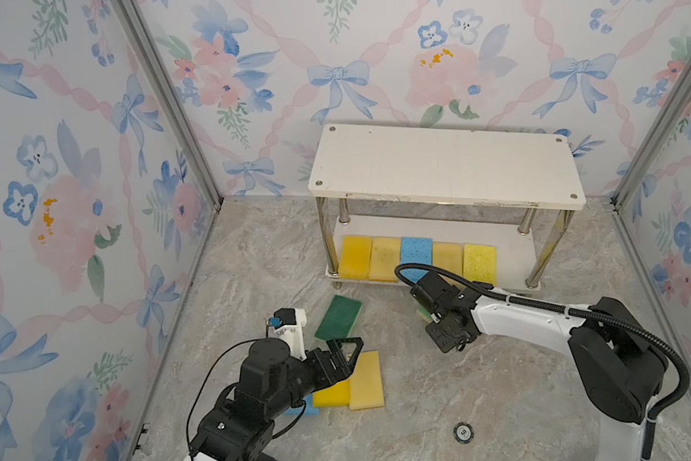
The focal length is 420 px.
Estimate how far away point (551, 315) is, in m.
0.564
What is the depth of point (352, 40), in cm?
91.9
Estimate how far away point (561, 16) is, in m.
0.884
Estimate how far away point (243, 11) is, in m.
0.868
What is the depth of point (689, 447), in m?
0.818
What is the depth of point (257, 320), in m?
0.987
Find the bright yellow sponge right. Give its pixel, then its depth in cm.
(353, 257), 98.1 cm
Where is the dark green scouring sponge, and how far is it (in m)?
(342, 312), 0.980 m
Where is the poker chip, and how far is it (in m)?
(462, 433), 0.830 m
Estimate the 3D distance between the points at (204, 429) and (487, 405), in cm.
55.0
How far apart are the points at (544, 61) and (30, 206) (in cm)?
100.0
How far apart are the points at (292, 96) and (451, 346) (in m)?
0.685
